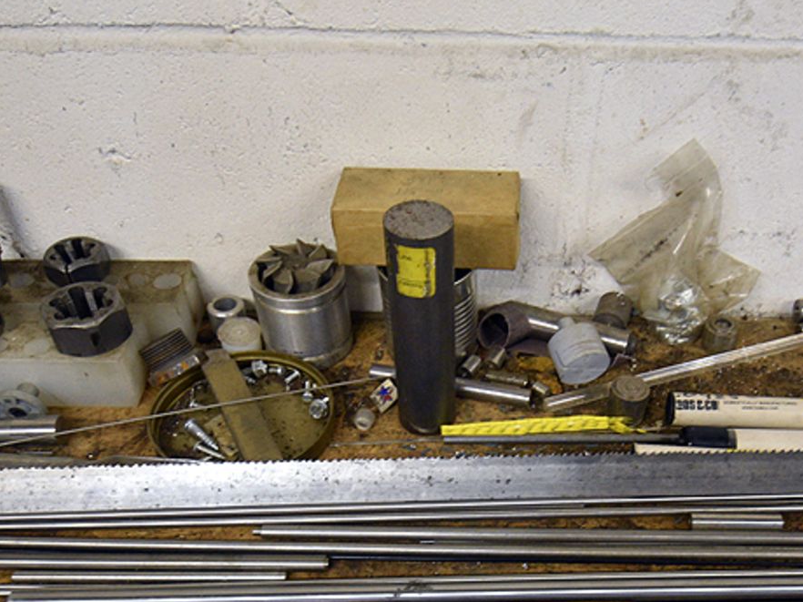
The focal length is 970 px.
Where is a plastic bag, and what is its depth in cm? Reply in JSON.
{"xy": [678, 250], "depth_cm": 69.7}
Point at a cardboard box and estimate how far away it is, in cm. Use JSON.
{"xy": [430, 184], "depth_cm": 64.3}
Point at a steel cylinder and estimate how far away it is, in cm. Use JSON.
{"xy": [421, 312], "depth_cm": 56.3}
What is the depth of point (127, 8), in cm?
59.1
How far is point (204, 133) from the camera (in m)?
0.641
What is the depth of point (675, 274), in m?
0.700
